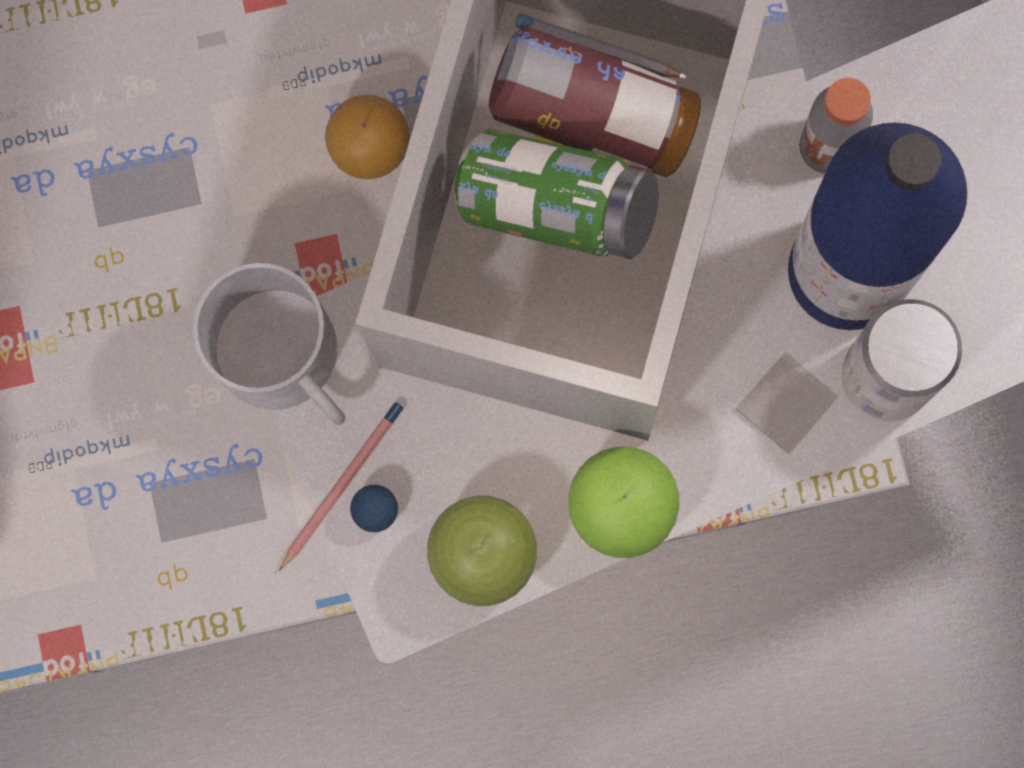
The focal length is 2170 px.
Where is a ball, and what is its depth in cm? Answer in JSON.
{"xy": [374, 508], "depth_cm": 151.2}
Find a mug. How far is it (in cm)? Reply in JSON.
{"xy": [267, 338], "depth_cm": 156.4}
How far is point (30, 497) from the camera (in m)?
1.55
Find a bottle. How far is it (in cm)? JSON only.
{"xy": [834, 121], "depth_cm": 146.9}
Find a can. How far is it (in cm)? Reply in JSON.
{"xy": [901, 360], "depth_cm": 142.8}
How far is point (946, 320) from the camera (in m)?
1.43
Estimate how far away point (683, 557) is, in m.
2.22
